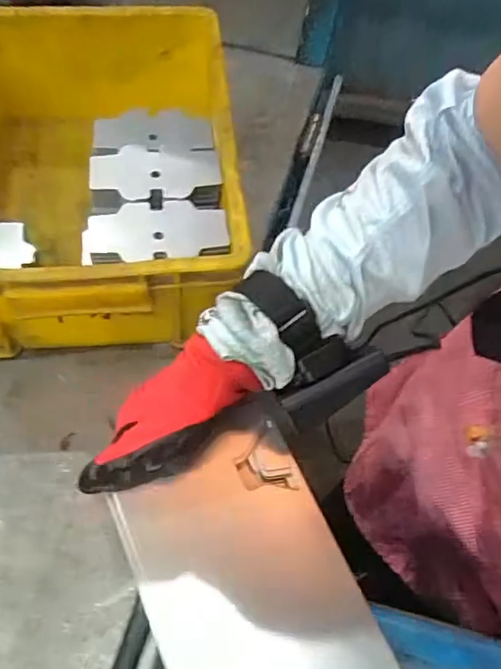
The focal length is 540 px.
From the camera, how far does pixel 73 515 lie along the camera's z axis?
406mm

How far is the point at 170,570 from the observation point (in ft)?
1.09

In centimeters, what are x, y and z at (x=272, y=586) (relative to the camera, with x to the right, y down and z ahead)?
(1.2, 15.9, 33.6)

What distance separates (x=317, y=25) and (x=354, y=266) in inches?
21.72

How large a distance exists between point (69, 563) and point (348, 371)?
25.2 centimetres

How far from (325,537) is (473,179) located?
9.24 inches

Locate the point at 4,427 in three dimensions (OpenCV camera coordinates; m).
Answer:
(-0.209, 0.080, 0.434)

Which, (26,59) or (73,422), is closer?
(73,422)

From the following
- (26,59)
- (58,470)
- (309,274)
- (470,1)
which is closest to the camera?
(309,274)

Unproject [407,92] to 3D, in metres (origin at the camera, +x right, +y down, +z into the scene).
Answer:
(0.446, -0.700, 1.673)

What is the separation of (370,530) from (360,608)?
1.232 feet

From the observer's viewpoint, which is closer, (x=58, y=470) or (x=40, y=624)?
(x=40, y=624)

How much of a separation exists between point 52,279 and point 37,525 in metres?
0.19

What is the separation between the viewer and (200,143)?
48.9 centimetres

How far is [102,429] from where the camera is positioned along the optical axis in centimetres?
44.4

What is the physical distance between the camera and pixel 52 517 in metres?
0.40

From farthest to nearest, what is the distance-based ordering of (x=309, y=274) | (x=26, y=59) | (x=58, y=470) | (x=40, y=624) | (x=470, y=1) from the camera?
(x=470, y=1), (x=26, y=59), (x=58, y=470), (x=40, y=624), (x=309, y=274)

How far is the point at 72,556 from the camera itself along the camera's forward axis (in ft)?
1.28

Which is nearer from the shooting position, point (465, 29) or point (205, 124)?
point (205, 124)

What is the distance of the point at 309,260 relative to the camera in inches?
12.97

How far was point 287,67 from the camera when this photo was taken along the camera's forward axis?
76.5 centimetres

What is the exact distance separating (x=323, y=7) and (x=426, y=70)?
1031 mm

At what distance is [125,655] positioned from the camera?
36.3 cm
